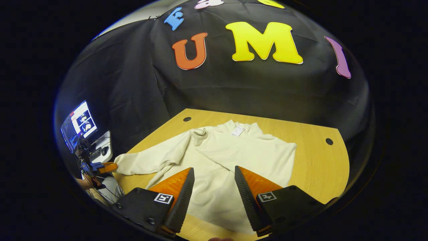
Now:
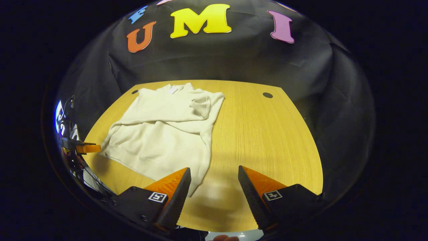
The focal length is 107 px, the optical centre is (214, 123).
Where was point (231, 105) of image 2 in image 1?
[302, 156]
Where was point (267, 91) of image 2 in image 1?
[329, 137]
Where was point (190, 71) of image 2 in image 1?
[255, 105]
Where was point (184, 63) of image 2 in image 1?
[249, 96]
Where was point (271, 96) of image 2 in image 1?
[332, 142]
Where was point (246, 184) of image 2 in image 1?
on the gripper
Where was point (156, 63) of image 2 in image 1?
[214, 90]
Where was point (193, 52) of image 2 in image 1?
[260, 84]
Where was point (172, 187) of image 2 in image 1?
on the gripper
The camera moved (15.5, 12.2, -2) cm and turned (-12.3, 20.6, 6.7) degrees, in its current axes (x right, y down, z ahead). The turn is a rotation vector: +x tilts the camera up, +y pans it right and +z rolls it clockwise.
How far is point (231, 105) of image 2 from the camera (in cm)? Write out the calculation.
Match in image 1: (302, 156)
Lens distortion: too large to triangulate
Depth by eye ≈ 43.4 cm
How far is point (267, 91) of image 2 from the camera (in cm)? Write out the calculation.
Match in image 1: (329, 137)
Lens distortion: too large to triangulate
Depth by eye ≈ 52.2 cm
